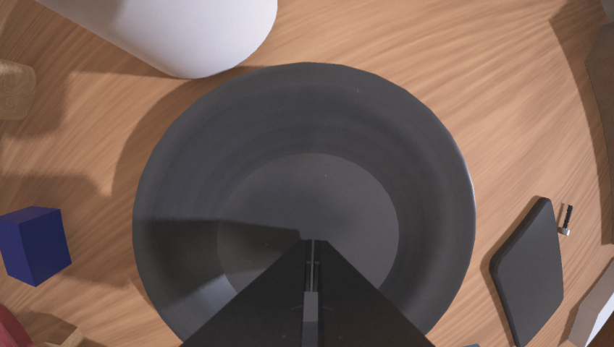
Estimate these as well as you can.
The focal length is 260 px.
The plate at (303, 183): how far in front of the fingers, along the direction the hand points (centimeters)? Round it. It's 1cm.
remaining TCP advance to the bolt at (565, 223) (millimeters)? Close to 26mm.
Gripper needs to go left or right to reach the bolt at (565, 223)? I'd say right.
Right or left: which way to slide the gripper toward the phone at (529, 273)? Right, judging by the image.
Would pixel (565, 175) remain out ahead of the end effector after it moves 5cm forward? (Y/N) N
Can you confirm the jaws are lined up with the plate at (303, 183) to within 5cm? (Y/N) Y
